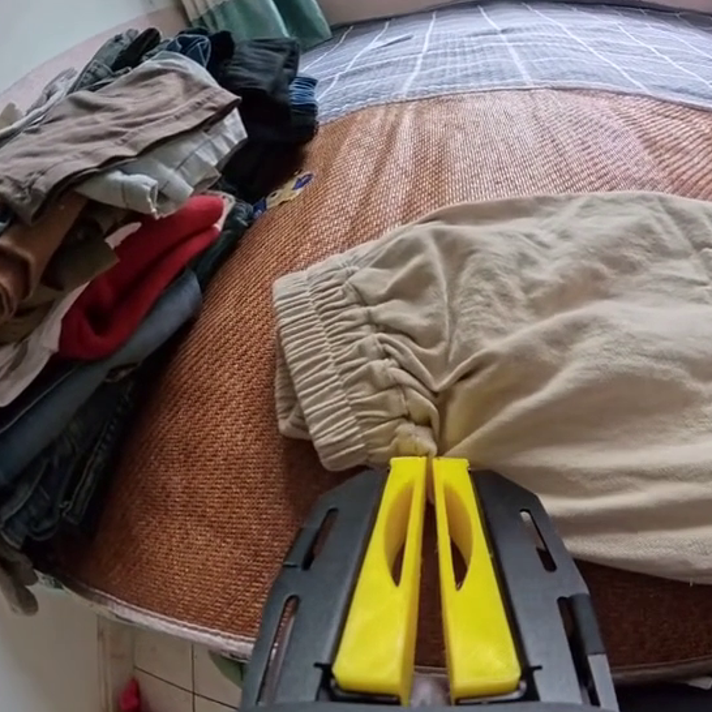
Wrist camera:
> does the spot at pixel 704,283 sit further than 75 centimeters away from the lens
Yes or no?
No.
> Measure how far the spot at pixel 481,391 and the spot at pixel 704,283 are from each other. Report lengths in cm. Just the number.
33.1
> Which is farther from the spot the photo was taken from, the spot at pixel 549,227 or the spot at pixel 676,685?
spot at pixel 549,227
> What's the camera depth reading for the spot at pixel 481,391, in cm? Just the number.
33.8
> Camera distance of the spot at pixel 569,333, in cm? Just the number.
34.6
> how about the spot at pixel 673,681, is it farther than 10 centimeters from the camera
Yes or no?
Yes.
> How much distance separates the camera from the spot at pixel 710,440, in cm? Just the number.
23.3
